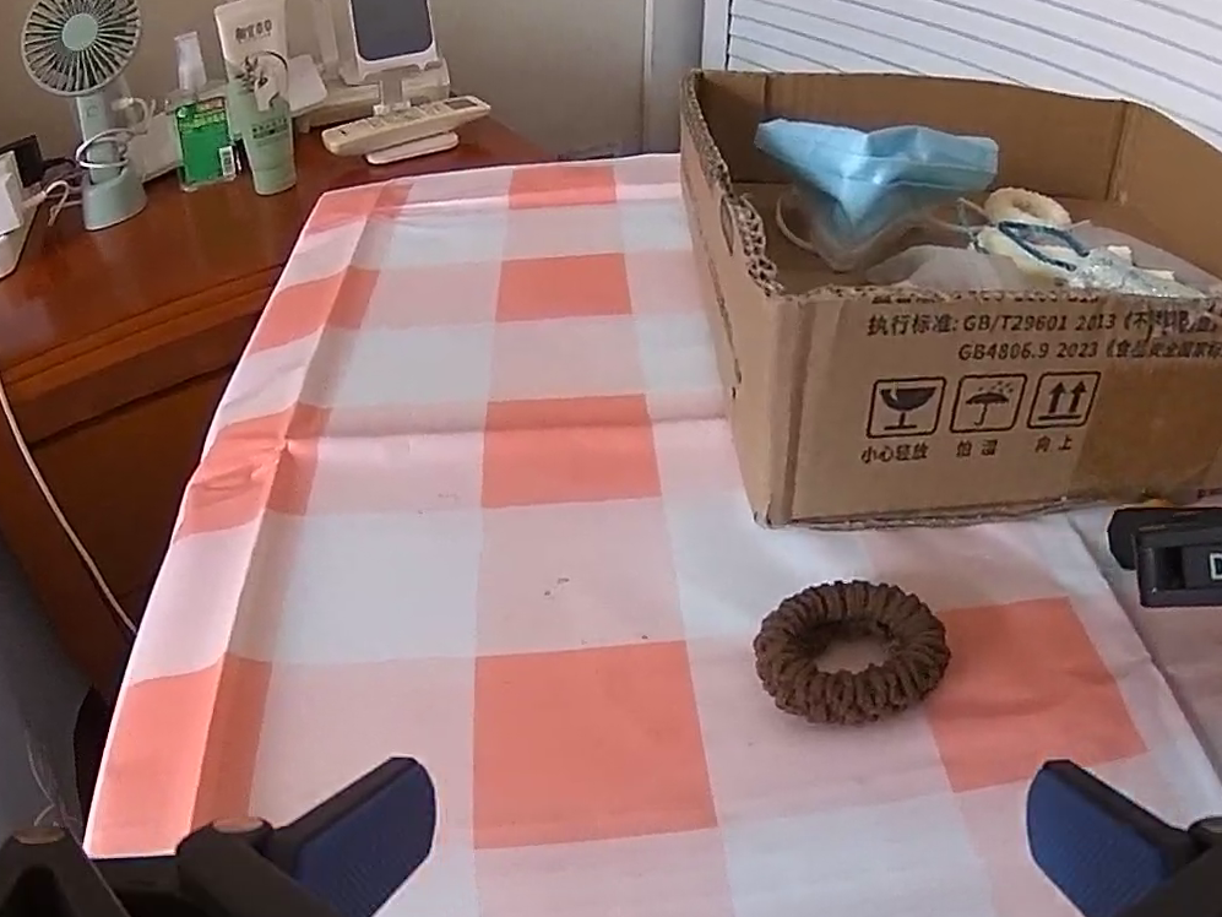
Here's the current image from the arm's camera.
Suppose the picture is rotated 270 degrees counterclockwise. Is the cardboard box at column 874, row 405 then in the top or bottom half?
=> Bottom.
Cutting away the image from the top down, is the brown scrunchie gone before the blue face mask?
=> No.
